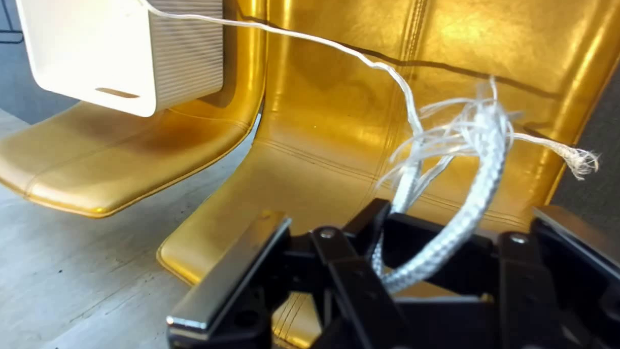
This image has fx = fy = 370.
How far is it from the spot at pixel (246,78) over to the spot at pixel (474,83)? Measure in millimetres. 341 millimetres
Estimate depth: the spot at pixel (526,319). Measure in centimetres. 7.7 centimetres
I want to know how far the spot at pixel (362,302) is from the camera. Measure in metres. 0.085 metres
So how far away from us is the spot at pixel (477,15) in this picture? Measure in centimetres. 43.8 centimetres
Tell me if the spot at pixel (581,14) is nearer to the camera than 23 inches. Yes
